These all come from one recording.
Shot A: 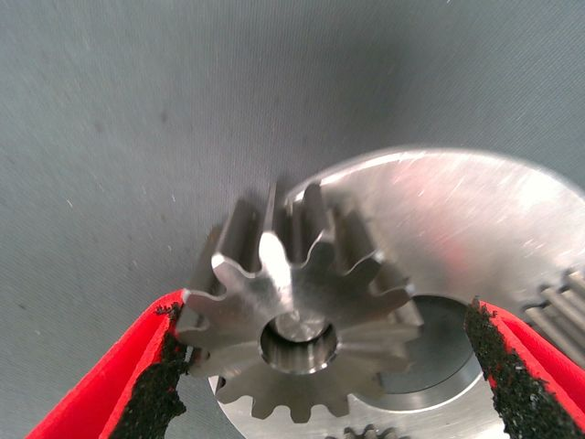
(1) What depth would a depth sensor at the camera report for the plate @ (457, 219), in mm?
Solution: 98 mm.
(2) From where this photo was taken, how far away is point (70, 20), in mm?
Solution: 83 mm.
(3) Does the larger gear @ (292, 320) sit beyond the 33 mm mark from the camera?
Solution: Yep.
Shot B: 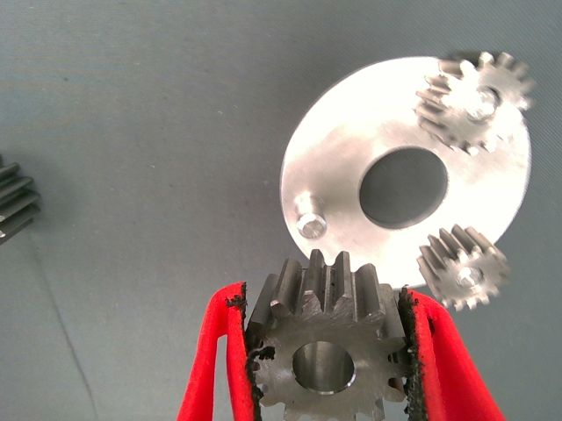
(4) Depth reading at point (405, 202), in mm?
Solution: 203 mm.
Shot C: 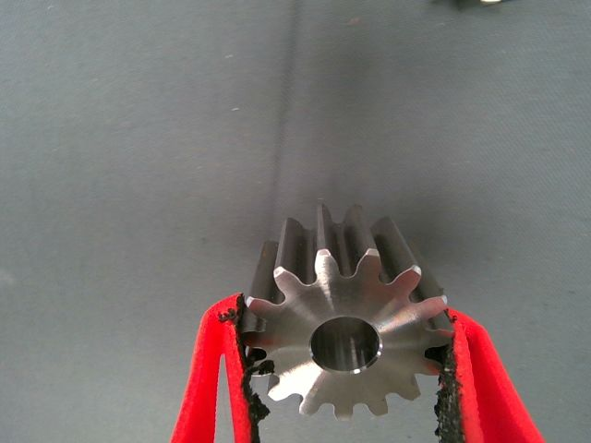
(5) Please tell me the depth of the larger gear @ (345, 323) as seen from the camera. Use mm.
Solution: 86 mm.
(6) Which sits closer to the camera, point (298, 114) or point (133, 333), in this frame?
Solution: Point (298, 114).
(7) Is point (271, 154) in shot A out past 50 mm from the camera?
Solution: Yep.
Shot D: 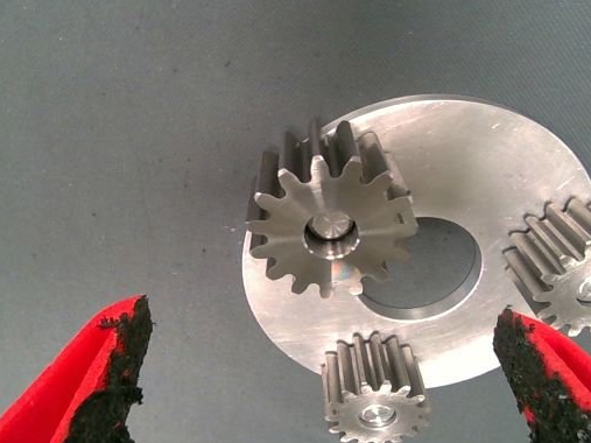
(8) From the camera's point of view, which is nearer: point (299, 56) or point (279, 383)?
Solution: Point (299, 56).
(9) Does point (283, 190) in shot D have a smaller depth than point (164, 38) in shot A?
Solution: Nope.
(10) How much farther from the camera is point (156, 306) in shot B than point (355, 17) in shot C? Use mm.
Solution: 118 mm.
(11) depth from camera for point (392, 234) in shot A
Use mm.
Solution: 101 mm.
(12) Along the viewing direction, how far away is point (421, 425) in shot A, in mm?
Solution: 130 mm.
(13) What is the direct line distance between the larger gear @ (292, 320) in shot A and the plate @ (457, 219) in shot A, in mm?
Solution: 55 mm.
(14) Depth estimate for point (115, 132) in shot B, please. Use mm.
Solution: 184 mm.
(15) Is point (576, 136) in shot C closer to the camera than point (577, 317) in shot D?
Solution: Yep.
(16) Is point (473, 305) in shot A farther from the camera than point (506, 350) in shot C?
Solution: Nope.
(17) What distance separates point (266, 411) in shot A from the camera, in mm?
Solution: 80 mm.
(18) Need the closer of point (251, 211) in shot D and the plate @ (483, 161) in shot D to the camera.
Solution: Point (251, 211) in shot D.
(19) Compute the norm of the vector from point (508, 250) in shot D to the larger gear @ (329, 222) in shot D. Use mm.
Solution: 79 mm.
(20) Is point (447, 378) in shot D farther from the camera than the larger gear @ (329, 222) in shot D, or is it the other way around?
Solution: Point (447, 378) in shot D.
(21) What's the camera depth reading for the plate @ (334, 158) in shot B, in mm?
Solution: 187 mm.
